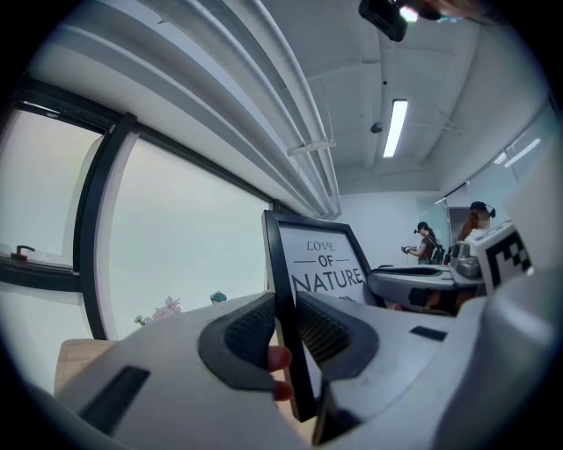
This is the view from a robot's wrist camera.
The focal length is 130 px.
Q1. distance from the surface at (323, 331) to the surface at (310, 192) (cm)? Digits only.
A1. 209.0

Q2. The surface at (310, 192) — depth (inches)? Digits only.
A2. 80.1

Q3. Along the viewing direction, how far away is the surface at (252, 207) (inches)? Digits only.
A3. 58.2

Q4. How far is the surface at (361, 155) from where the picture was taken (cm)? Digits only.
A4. 263.9

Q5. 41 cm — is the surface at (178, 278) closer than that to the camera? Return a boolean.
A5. false

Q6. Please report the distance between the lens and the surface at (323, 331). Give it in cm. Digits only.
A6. 6.8

